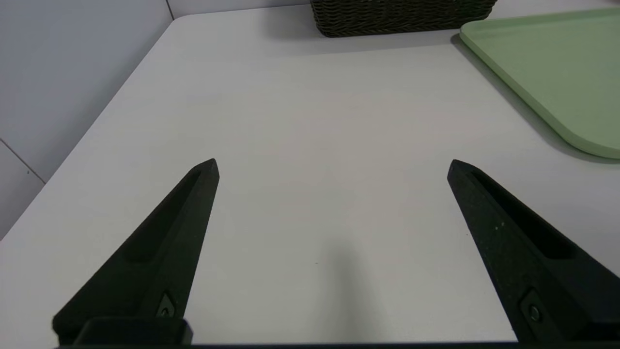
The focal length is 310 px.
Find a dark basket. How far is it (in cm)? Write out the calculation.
Pixel: (345, 17)
Endpoints: (315, 18), (483, 18)
Apparent size = 483 − 315 = 168 px
True size ≈ 22.9 cm
Depth = focal length × true size ÷ apparent size = 310 × 22.9 ÷ 168 = 42.3 cm
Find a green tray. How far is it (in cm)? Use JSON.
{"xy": [550, 52], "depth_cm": 36.1}
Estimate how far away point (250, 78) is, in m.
0.375
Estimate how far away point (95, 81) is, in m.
0.367
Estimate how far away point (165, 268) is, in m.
0.075
